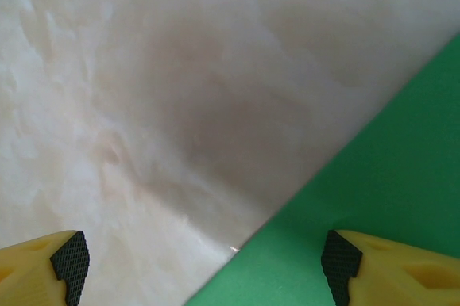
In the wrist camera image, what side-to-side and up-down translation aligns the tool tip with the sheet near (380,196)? right: 4.8 cm and up: 1.7 cm
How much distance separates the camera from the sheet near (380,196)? 8.7 cm
